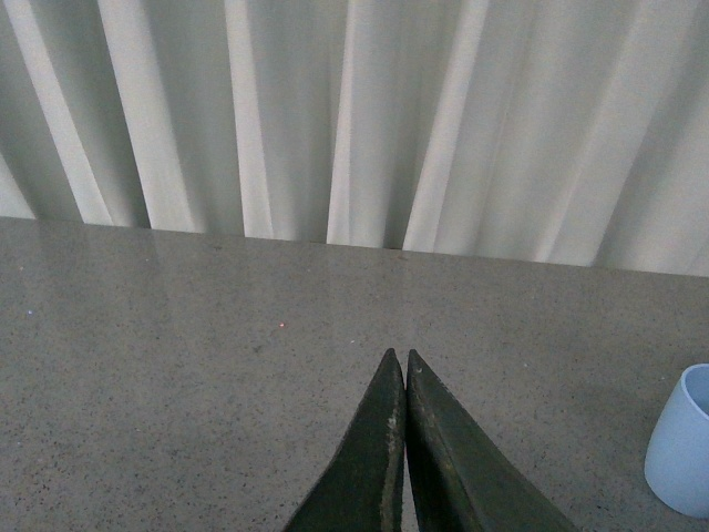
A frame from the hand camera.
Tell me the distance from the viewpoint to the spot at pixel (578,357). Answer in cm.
48.8 cm

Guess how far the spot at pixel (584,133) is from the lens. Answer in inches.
21.6 in

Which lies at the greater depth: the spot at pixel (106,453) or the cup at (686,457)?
the spot at pixel (106,453)

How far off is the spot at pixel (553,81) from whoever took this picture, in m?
0.520 m

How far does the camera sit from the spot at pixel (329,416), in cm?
41.1 cm

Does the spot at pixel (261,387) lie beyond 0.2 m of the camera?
yep

